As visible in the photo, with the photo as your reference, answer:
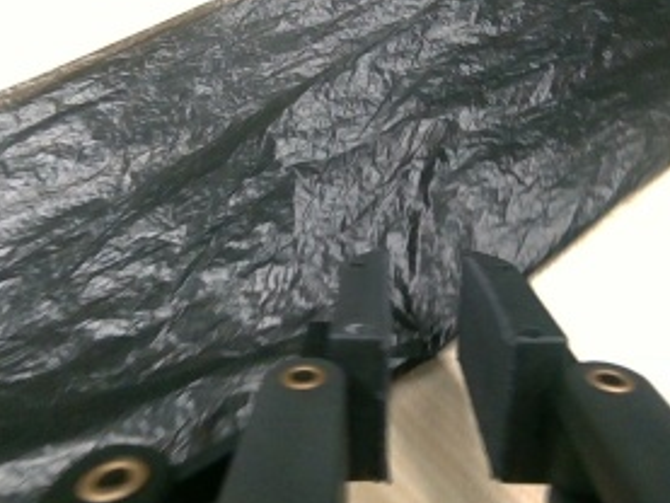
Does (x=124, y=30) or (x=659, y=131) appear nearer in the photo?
(x=659, y=131)

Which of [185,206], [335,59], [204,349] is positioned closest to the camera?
[204,349]

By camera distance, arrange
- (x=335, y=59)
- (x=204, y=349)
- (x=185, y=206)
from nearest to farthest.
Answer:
(x=204, y=349)
(x=185, y=206)
(x=335, y=59)

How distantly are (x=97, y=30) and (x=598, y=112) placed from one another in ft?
0.514

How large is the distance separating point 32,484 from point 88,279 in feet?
0.131

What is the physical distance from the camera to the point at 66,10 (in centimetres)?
17.8

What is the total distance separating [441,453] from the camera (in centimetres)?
10.8

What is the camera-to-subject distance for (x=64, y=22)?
175mm

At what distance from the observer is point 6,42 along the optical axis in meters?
0.172

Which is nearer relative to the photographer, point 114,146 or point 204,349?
point 204,349

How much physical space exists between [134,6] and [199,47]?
30 mm

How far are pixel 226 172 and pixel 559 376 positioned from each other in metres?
0.095

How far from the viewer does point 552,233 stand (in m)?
0.117

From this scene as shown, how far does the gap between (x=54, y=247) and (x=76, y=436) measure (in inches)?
1.77

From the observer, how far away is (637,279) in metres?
0.123

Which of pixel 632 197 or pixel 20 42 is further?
pixel 20 42

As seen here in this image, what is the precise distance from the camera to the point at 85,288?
0.112 metres

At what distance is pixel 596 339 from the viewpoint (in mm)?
118

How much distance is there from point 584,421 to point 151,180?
0.366 feet

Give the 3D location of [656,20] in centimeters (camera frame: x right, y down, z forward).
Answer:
(10.3, -7.4, 16.1)

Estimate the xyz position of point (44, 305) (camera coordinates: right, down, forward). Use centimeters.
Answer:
(-5.8, 1.1, 10.9)

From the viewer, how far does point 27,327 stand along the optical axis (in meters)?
0.105

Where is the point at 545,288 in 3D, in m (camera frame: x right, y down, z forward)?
(0.045, 0.008, 0.110)
